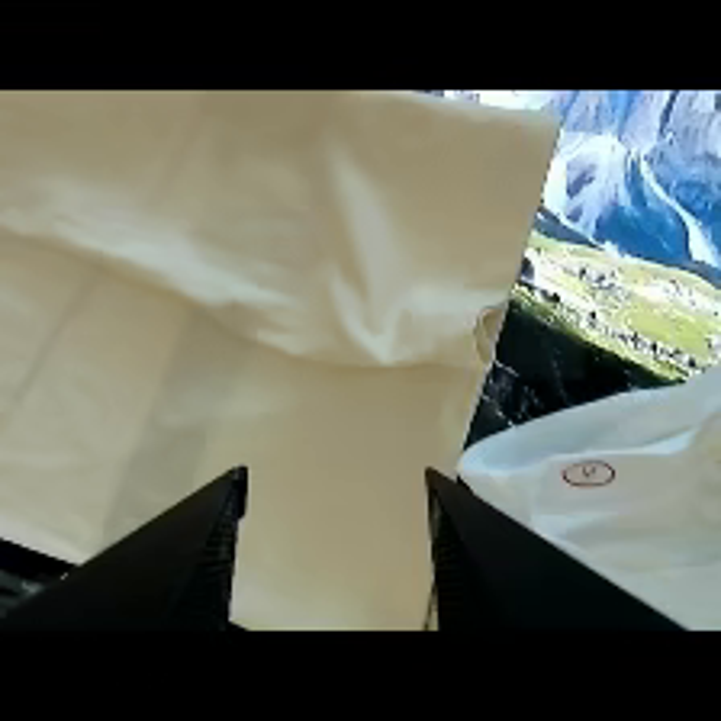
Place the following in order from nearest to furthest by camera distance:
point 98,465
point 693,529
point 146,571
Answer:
1. point 146,571
2. point 693,529
3. point 98,465

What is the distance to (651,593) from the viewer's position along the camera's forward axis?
35.3 centimetres

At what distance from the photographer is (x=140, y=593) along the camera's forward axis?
10.7 centimetres

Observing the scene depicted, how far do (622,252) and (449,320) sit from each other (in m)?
0.100

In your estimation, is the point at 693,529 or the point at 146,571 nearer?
the point at 146,571

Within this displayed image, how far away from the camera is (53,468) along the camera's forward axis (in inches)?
19.28

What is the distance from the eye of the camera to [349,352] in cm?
44.4

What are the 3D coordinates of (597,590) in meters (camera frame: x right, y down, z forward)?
(0.041, 0.028, 0.107)

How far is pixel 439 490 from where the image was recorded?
150 mm

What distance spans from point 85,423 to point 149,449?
50 mm

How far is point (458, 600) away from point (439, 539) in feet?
0.051

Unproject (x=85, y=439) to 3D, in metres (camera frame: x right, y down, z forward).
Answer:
(-0.150, 0.026, 0.484)

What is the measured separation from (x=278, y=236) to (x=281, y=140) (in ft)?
0.195

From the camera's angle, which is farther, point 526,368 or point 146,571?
point 526,368

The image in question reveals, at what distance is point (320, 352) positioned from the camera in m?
0.448

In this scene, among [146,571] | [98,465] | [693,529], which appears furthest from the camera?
[98,465]

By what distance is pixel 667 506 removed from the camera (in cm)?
35.1

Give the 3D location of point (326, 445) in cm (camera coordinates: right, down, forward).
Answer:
(0.8, 2.8, 44.5)

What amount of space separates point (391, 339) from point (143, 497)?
0.610ft

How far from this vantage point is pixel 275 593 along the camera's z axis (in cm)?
44.3

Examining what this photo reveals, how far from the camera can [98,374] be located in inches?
18.98
